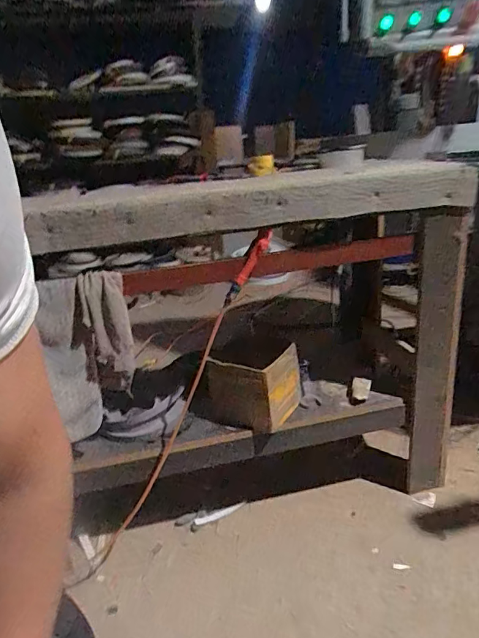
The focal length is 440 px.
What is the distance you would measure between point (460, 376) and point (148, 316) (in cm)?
186.2

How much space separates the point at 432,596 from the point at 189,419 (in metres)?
0.729

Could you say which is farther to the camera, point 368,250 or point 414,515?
point 414,515

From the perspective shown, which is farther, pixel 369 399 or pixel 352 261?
pixel 369 399

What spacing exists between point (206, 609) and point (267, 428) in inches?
18.04

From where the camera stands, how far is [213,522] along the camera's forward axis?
1299 millimetres

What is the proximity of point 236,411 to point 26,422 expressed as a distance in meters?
0.888

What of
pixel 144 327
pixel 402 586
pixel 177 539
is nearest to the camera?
pixel 402 586

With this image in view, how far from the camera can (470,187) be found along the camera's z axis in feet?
3.459

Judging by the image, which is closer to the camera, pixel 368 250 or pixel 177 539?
pixel 368 250

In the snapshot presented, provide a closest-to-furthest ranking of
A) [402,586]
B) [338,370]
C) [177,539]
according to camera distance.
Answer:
[402,586], [177,539], [338,370]

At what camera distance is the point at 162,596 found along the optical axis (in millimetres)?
1125

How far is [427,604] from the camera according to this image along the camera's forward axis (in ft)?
3.407

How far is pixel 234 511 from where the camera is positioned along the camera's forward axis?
4.377 feet

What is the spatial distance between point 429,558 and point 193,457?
668 mm

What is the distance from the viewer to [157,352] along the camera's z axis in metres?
2.408

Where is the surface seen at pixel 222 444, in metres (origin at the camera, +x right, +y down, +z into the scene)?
(-0.045, 0.335, 1.179)

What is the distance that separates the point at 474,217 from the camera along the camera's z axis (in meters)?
1.330

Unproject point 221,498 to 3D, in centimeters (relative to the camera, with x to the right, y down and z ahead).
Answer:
(-5.7, 56.5, 139.1)

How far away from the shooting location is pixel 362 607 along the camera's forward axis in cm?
105.1

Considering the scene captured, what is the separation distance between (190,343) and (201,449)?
4.351 feet

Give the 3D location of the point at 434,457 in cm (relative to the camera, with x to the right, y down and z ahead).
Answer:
(60.3, 42.9, 136.4)

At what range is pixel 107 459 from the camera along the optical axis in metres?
1.159
